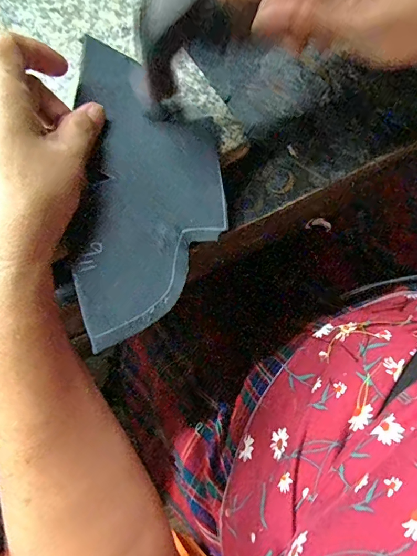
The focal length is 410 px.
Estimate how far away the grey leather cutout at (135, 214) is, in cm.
24.6
